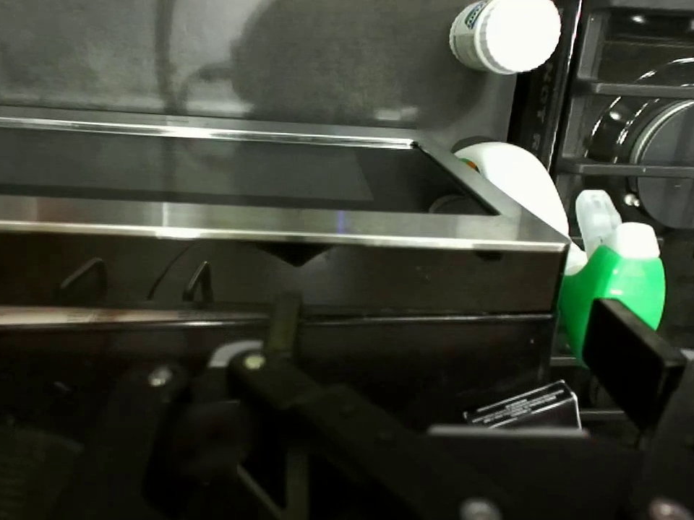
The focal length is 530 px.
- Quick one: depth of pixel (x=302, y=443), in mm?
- Approximately 91 mm.
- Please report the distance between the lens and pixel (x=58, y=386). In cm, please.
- Approximately 20.1 cm.
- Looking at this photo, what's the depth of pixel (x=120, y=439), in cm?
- Approximately 9.0 cm.
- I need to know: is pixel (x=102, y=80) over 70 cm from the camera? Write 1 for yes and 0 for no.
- 0
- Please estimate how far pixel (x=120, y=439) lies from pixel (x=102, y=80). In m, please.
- Approximately 0.446 m.
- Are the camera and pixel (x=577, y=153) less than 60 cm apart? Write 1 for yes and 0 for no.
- 1
